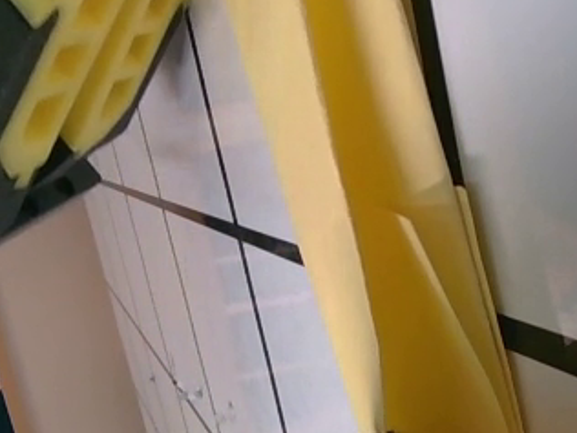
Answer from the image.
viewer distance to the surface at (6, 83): 0.111 meters
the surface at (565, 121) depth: 0.059 meters
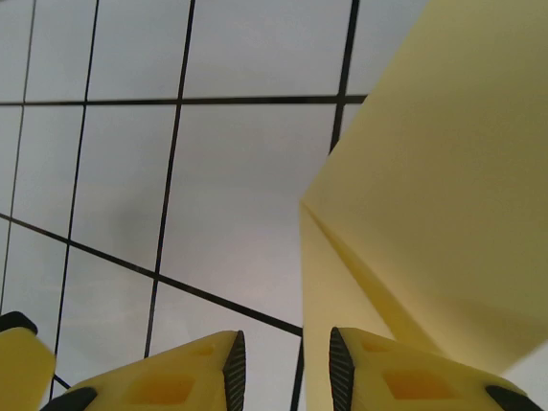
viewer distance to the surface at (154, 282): 0.219 meters
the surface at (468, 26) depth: 0.131 meters
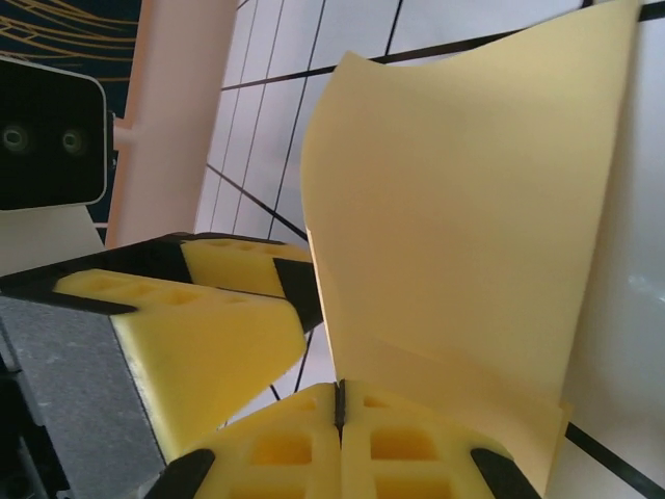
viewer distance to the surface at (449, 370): 0.120 meters
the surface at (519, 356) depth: 0.111 meters
